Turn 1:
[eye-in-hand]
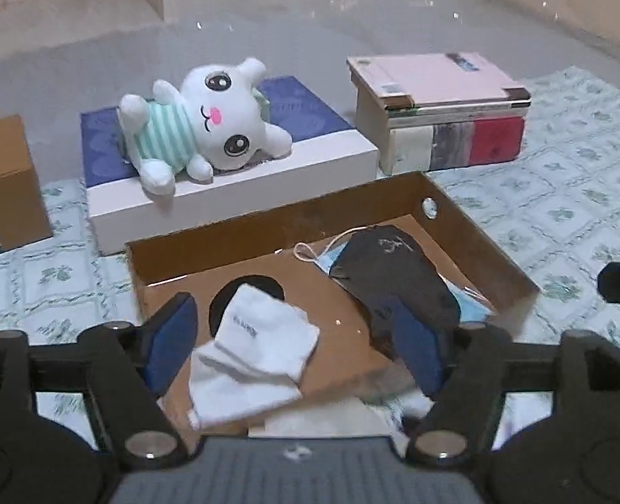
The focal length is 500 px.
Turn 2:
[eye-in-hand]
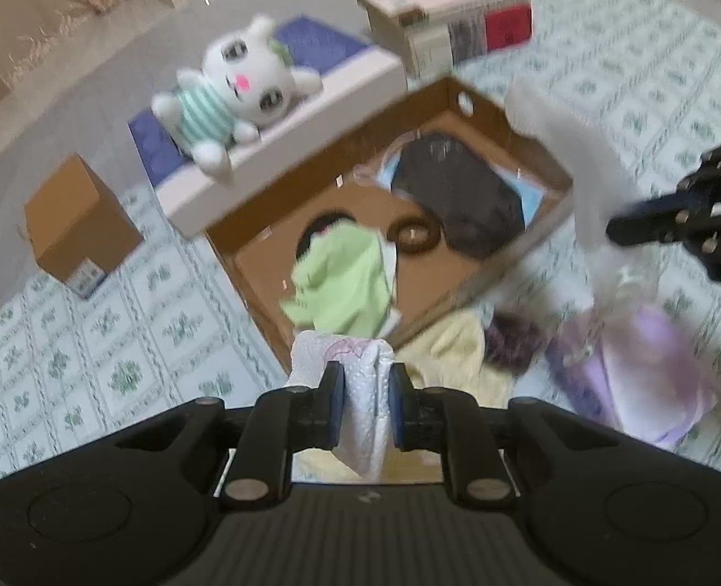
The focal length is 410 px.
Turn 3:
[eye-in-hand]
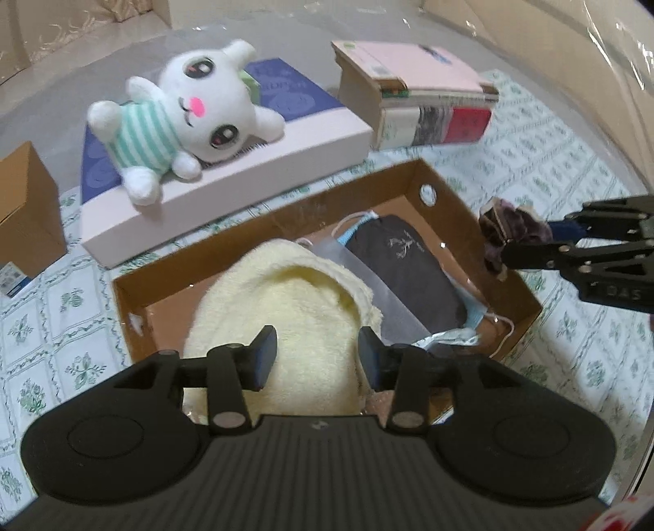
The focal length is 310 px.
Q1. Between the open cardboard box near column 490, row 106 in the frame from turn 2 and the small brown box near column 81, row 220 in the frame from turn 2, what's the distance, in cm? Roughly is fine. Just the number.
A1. 50

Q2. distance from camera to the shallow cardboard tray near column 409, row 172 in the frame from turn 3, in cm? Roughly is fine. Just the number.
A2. 33

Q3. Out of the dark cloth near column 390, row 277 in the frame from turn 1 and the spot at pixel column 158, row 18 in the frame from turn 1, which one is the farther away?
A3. spot at pixel column 158, row 18 in the frame from turn 1

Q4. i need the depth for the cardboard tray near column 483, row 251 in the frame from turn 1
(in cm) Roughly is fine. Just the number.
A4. 49

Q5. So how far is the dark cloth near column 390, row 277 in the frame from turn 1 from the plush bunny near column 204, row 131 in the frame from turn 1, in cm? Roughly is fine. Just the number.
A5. 25

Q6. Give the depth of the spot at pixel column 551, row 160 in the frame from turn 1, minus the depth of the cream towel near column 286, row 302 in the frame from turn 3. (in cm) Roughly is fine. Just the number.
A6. 50

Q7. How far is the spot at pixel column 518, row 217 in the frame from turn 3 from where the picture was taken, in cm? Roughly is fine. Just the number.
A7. 17

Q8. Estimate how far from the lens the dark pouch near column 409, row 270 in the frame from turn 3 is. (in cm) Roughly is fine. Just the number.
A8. 27

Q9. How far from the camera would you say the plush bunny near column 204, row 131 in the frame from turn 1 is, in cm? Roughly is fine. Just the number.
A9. 51

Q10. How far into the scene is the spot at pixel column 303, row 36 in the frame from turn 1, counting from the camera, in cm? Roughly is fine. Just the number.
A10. 110

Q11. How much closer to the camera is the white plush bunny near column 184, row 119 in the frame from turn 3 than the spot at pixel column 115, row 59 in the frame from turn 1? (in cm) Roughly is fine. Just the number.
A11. 74

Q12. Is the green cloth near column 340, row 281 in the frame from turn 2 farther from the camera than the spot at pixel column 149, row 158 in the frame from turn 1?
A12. no

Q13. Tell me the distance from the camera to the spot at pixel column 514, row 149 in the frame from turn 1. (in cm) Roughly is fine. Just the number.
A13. 69

